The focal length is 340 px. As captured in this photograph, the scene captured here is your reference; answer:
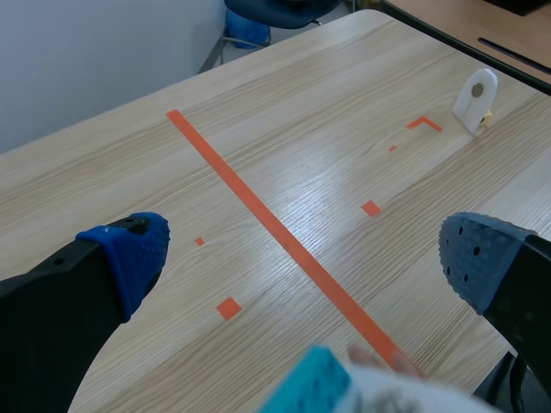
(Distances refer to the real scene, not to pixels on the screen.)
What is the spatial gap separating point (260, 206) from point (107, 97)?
0.94 metres

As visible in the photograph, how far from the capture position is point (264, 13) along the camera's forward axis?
142.3 cm

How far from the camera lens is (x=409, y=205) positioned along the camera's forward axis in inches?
17.19

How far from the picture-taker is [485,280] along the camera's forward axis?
0.09m

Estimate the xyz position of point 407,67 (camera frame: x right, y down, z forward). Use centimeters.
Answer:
(23.8, -26.9, 61.8)

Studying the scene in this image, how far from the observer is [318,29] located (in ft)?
2.27

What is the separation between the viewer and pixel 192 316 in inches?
13.80

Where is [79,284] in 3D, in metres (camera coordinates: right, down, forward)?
(-0.045, 0.016, 0.077)

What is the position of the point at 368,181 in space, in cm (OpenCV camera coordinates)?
(12.3, -4.4, 45.9)

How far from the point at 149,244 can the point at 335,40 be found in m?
0.69

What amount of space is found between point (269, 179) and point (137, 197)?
173 mm

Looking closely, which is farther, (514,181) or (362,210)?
(514,181)

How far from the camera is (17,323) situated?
2.41 inches

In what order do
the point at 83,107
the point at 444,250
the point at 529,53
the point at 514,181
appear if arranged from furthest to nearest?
the point at 83,107 → the point at 529,53 → the point at 514,181 → the point at 444,250

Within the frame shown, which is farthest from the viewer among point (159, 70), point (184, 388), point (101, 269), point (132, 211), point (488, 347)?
point (159, 70)

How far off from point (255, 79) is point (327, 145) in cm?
19.8

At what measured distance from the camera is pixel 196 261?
1.267ft

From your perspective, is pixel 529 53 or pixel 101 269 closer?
pixel 101 269

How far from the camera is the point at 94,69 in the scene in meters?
1.02

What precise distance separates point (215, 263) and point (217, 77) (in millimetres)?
361

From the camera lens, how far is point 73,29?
91.2 centimetres

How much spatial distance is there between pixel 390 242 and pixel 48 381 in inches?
15.03

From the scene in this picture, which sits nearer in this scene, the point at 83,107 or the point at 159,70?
the point at 83,107
